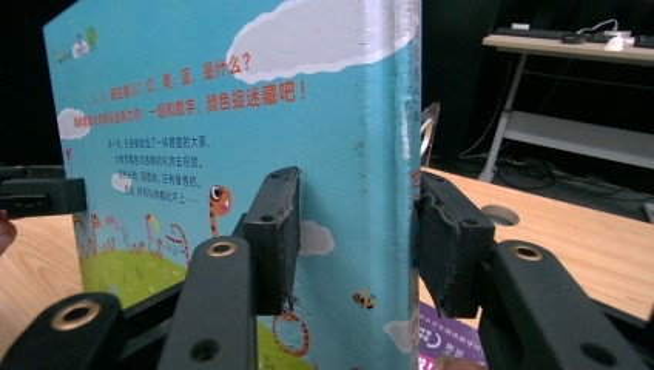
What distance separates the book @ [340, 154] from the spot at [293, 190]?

Around 1.6 cm

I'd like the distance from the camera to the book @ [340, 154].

Around 9.2 cm

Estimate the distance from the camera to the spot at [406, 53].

Around 8.2 cm

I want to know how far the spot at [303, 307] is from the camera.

Around 11.3 cm

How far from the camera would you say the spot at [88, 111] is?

Around 21.3 cm

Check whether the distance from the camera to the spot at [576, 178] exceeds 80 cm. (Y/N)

Y

